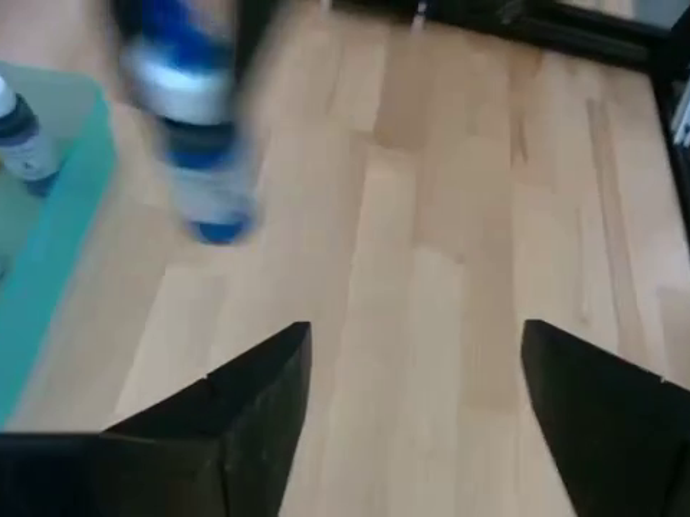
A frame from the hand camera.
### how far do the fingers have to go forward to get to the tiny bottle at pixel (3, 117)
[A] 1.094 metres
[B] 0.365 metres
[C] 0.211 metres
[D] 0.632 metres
C

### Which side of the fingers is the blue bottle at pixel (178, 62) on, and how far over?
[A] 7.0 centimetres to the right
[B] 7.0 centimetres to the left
B

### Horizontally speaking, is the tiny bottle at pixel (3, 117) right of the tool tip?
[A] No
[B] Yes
A

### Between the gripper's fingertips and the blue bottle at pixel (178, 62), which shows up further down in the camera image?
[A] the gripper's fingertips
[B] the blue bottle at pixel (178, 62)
A

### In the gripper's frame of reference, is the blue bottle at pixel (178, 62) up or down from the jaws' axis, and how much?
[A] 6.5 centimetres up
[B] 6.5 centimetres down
A

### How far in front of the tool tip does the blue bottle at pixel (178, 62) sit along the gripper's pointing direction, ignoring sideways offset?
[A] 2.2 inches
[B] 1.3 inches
A

